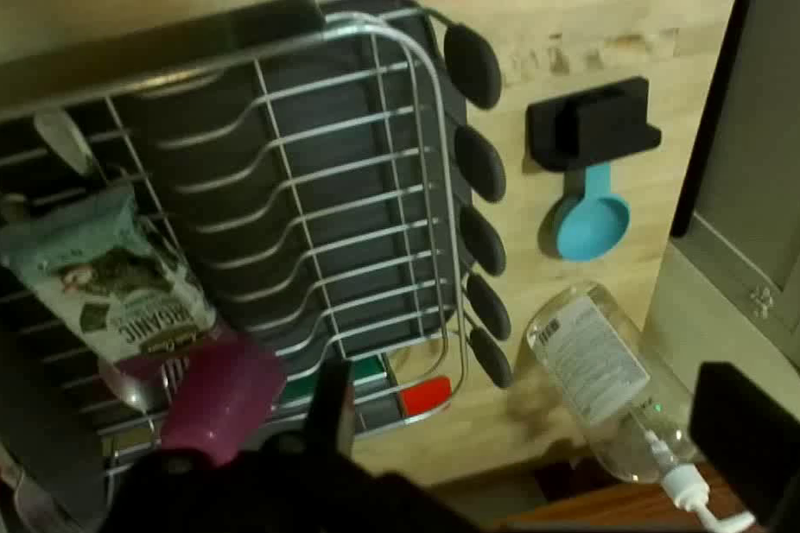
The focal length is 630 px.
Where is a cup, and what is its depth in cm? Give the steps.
Location: (223, 400)
Opposite edges: (181, 382), (266, 418)
Apparent size = √((266 - 181)² + (418 - 382)²) = 92 px
Physical size ≈ 6.7 cm
Distance from the camera = focal length · physical size / apparent size = 630 · 6.7 / 92 = 45.9 cm
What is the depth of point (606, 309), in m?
0.615
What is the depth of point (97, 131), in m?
0.381
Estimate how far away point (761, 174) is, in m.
1.040
